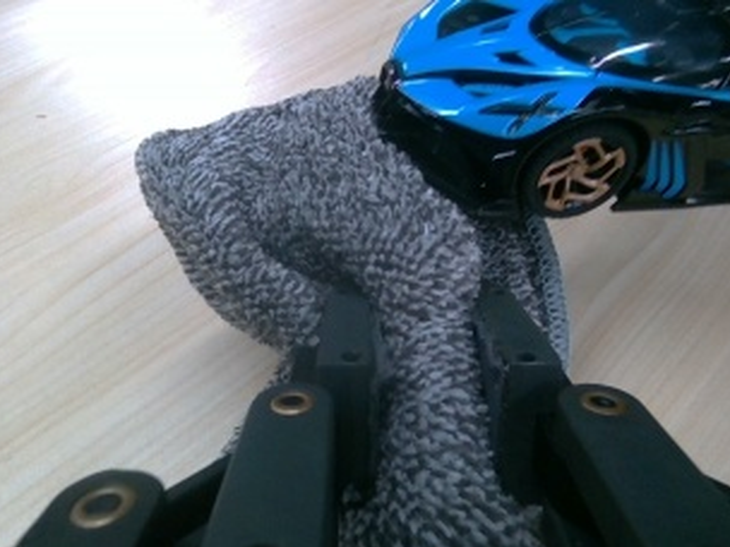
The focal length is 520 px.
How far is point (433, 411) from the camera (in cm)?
8.3
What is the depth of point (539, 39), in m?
0.107
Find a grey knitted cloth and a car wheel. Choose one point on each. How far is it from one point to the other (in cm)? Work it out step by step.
Grey knitted cloth: at (296, 209), depth ~ 9.9 cm
Car wheel: at (579, 169), depth ~ 9.9 cm
Offset across the image ~ 5.5 cm
Depth offset = 9.9 - 9.9 = 0.0 cm
Total distance = sqrt(offset across the image**2 + depth offset**2) = sqrt(5.5**2 + 0.0**2) = 5.5 cm
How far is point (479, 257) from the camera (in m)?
0.097
